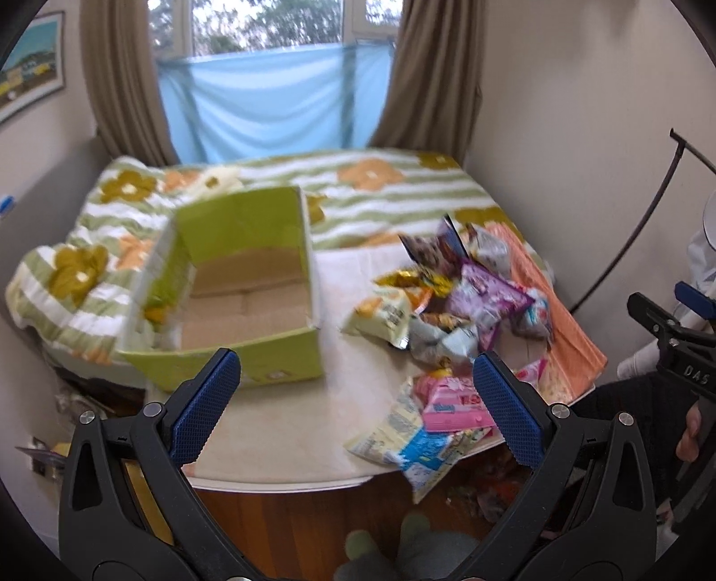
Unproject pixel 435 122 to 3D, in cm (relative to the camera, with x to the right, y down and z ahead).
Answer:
(44.8, -88.1, 137.0)

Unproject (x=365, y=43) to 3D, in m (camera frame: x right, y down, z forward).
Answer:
(0.044, -1.279, 1.119)

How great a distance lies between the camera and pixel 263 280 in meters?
0.463

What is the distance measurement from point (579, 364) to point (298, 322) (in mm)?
449

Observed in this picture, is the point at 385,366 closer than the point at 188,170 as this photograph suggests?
Yes

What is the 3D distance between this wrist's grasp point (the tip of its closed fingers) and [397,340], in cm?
20.9

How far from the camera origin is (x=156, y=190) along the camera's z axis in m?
0.979

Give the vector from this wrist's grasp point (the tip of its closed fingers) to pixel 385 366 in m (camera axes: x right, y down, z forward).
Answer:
(0.040, 0.093, 0.239)

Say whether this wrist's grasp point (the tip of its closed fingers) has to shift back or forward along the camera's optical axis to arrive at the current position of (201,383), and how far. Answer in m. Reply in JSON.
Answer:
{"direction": "back", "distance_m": 0.049}

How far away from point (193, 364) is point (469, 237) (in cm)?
49.8

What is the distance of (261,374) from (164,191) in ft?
3.809

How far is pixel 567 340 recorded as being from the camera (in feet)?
1.104

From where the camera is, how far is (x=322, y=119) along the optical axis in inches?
55.92

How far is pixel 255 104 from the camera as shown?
1.262m

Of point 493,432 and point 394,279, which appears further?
point 394,279

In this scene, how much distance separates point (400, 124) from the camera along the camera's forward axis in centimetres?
134.7

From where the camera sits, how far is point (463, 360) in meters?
0.290

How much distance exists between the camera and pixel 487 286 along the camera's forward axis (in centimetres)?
38.5

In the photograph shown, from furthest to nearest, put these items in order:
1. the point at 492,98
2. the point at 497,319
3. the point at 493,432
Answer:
the point at 492,98 > the point at 497,319 > the point at 493,432

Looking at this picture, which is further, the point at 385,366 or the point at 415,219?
the point at 415,219

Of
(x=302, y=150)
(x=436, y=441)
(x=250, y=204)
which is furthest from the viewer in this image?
(x=302, y=150)

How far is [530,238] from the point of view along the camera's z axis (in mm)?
1013

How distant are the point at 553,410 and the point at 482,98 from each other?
156.8 cm

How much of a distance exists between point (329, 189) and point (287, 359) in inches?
34.71

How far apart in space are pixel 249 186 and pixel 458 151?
1.158 meters

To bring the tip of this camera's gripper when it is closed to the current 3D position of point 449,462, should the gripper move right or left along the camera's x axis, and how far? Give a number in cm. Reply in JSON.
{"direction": "right", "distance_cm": 9.7}

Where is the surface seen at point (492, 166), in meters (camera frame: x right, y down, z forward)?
(0.686, -0.555, 1.199)
